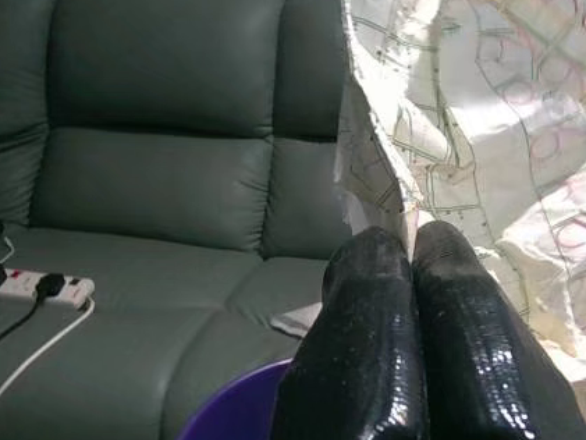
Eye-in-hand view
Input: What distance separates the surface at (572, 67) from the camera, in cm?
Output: 15.1 cm
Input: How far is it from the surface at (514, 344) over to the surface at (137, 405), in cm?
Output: 77.2 cm
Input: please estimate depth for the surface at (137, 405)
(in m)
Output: 0.763 m
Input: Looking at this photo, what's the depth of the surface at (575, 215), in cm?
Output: 14.5 cm
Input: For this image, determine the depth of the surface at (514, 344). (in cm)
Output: 6.1 cm
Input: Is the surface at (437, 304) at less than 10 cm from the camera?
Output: yes
